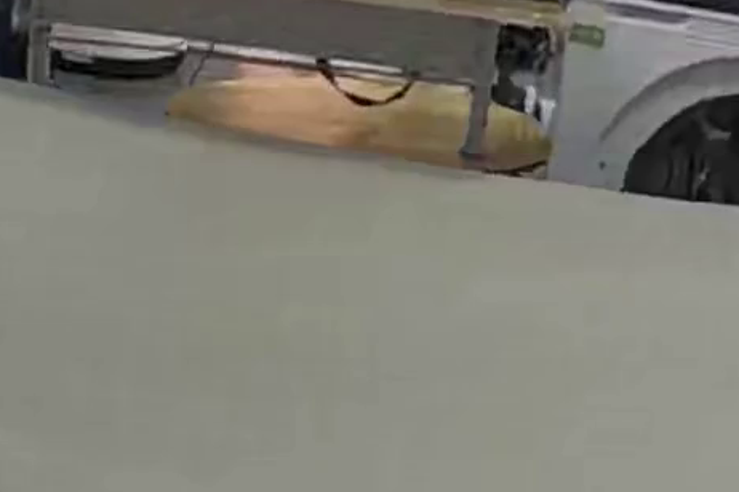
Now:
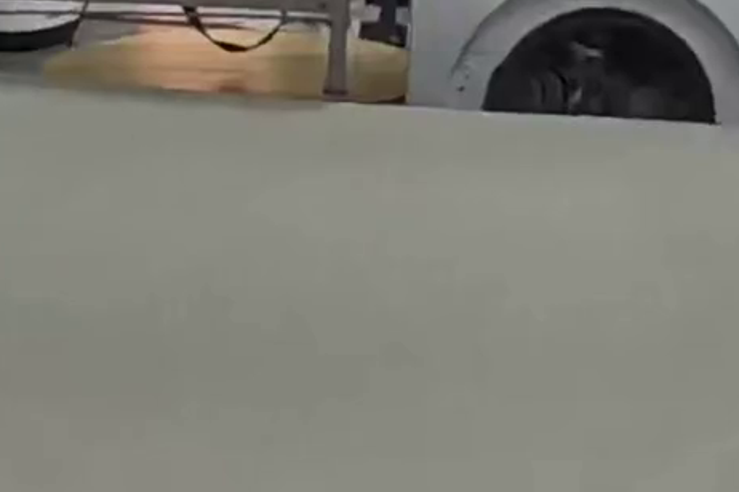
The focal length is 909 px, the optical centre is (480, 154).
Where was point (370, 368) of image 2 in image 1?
[602, 475]
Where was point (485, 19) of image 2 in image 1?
[634, 98]
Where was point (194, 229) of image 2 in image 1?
[387, 307]
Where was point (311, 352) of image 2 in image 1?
[539, 454]
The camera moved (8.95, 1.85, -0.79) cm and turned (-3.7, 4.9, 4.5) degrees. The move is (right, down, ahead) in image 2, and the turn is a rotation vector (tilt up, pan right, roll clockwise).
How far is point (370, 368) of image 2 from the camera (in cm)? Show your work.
In image 1: (602, 475)
Lens distortion: too large to triangulate
Depth by eye ≈ 44.6 cm
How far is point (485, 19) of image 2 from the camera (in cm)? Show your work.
In image 1: (634, 98)
Lens distortion: small
Without the rotation = (634, 98) rotated by (3.7, -4.9, -4.5) degrees = (549, 31)
Shift in x = 549 − 485 = 64 px
Pixels from centre = 549 − 480 = 69 px
Depth = (focal length × move right − pixels from centre × move ahead) / shift = (909 × 8.95 − 69 × (-0.79)) / 64 = (8135.55 − (-54.51)) / 64 = 8190.06 / 64 = 128.0 cm
